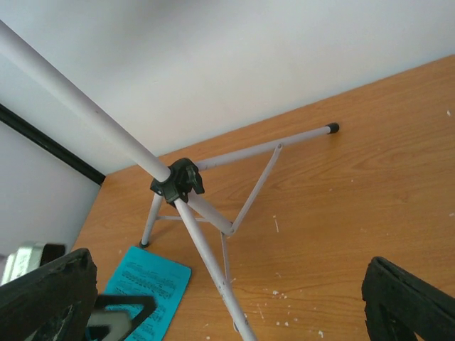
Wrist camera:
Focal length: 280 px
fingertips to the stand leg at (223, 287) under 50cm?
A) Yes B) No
A
